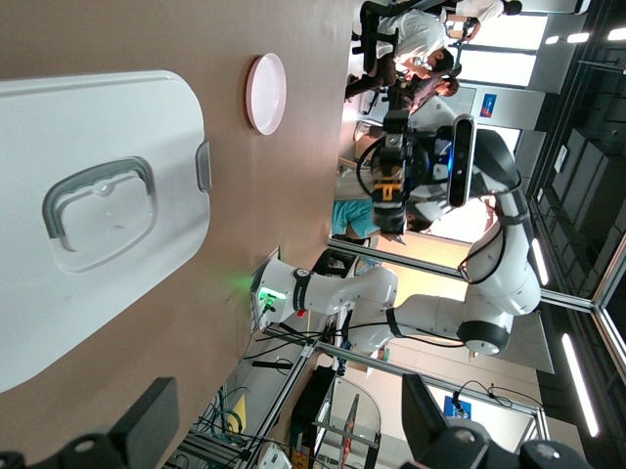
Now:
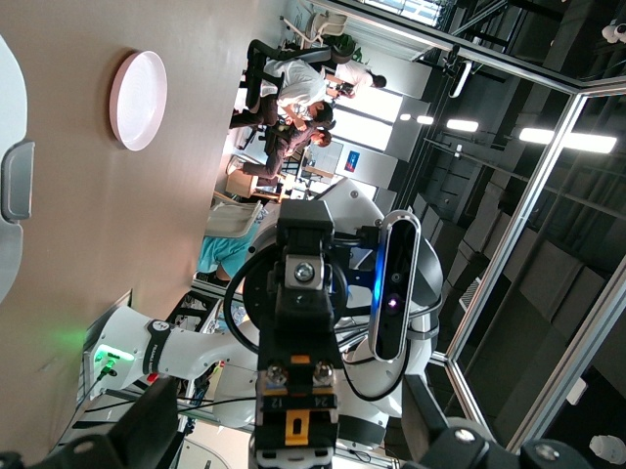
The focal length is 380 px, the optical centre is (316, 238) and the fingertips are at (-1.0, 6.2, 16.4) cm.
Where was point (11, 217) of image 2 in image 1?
[202, 188]
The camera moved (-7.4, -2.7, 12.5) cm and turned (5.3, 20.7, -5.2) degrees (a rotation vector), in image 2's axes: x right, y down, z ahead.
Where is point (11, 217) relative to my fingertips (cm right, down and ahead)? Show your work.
Same point in image 1: (202, 188)
Lens distortion: small, but the parallax is too slight for a reliable depth
Estimated depth ≈ 28.6 cm
Right of the camera ≈ -23.3 cm
Down from the camera ≈ -1.6 cm
From the fingertips = (right, down, depth) - fingertips = (-23.3, -1.6, 28.6) - (-1.0, 6.2, 16.4) = (-22.3, -7.8, 12.2) cm
Is that point where the fingertips would close? no
